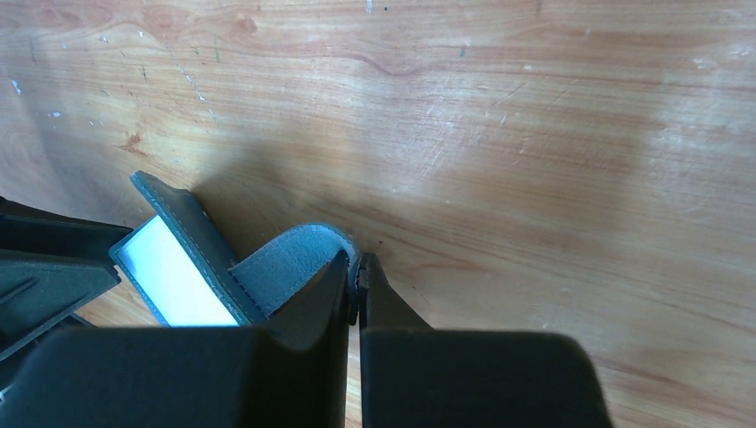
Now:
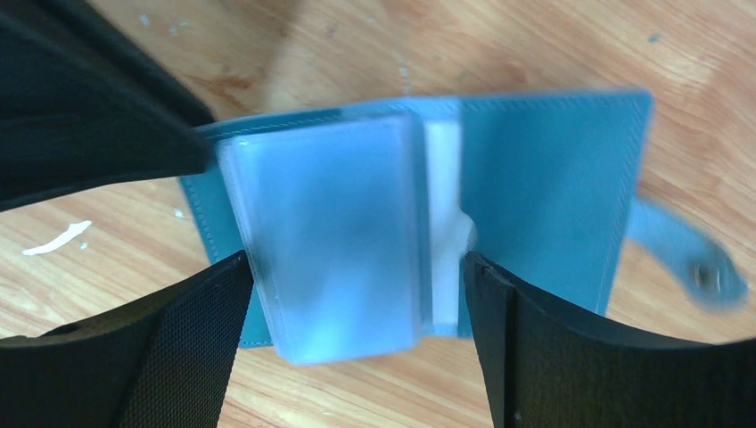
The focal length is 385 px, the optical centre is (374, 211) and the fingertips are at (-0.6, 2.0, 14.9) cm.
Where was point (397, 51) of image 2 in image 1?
[176, 64]
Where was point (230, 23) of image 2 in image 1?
[111, 101]
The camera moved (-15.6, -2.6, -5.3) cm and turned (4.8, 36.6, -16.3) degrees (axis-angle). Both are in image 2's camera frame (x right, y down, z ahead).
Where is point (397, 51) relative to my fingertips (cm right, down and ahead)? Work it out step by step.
In image 1: (176, 64)
Lens distortion: small
Without the rotation = (176, 64) rotated by (-4.8, -36.6, 16.3) degrees = (-238, -144)
Disparity in x = -238 - 397 = -635 px
Pixels from centre = -238 - 374 = -612 px
Depth = (focal length × move right - pixels from centre × move ahead) / disparity = (385 × (-15.6) - (-612) × (-5.3)) / (-635) = (-6006 - 3243.6) / (-635) = -9249.6 / (-635) = 14.6 cm
Right of the camera = (x - centre x) × depth / focal length = (397 - 374) × 14.6 / 385 = 0.9 cm
Down from the camera = (y - centre y) × depth / focal length = (51 - 211) × 14.6 / 385 = -6.1 cm
Offset = (right, down, depth) - fingertips = (0.9, -6.1, 14.6) - (-0.6, 2.0, 14.9) = (1.5, -8.1, -0.3) cm
Between the fingers? no
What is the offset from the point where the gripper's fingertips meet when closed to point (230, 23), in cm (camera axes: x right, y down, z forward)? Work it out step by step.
In image 1: (111, 101)
Lens distortion: small
Without the rotation = (111, 101) rotated by (-4.8, -36.6, 16.3) degrees = (-519, -196)
Disparity in x = -519 - 230 = -749 px
Pixels from centre = -519 - 374 = -893 px
Depth = (focal length × move right - pixels from centre × move ahead) / disparity = (385 × (-15.6) - (-893) × (-5.3)) / (-749) = (-6006 - 4732.9) / (-749) = -10738.9 / (-749) = 14.3 cm
Right of the camera = (x - centre x) × depth / focal length = (230 - 374) × 14.3 / 385 = -5.3 cm
Down from the camera = (y - centre y) × depth / focal length = (23 - 211) × 14.3 / 385 = -7.0 cm
Offset = (right, down, depth) - fingertips = (-5.3, -7.0, 14.3) - (-0.6, 2.0, 14.9) = (-4.7, -9.0, -0.6) cm
Between the fingers? no
